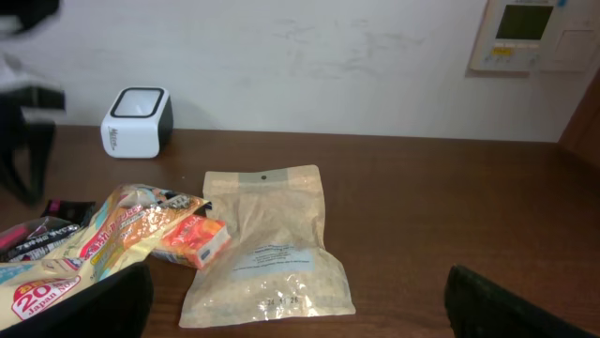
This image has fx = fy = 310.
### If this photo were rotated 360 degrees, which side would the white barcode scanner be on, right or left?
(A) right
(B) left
(B)

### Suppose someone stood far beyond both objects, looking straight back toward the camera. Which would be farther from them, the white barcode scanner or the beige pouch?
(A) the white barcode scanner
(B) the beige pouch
(B)

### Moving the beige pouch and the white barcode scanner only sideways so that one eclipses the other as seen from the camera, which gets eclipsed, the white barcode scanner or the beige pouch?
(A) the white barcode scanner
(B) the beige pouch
(A)

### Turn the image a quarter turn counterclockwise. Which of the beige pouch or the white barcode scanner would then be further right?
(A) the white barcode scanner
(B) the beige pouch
(B)

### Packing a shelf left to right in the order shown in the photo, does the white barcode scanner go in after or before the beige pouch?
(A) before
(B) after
(A)

